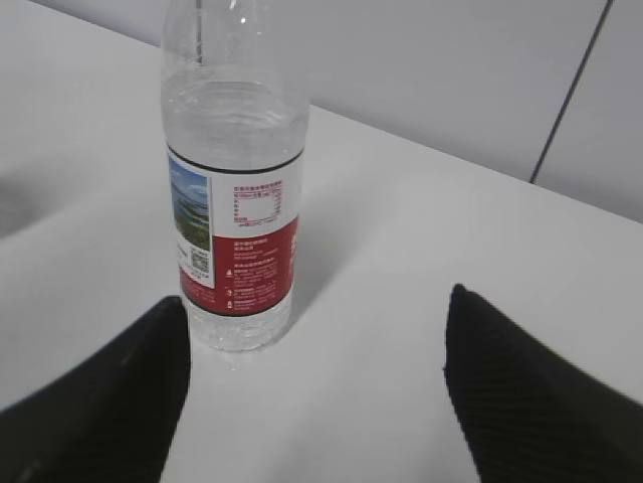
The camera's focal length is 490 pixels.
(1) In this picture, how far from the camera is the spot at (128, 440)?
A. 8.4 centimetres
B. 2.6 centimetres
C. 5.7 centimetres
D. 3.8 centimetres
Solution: A.
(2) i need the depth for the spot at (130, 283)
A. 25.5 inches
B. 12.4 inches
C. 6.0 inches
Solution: B.
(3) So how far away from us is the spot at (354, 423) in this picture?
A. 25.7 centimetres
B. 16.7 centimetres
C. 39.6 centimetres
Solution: A.
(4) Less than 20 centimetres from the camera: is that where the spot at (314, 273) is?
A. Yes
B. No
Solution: B.
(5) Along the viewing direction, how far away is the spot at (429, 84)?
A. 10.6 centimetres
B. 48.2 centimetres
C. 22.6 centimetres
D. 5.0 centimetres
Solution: B.
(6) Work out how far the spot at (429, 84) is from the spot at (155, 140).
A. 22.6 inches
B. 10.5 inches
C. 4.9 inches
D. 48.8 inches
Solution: B.
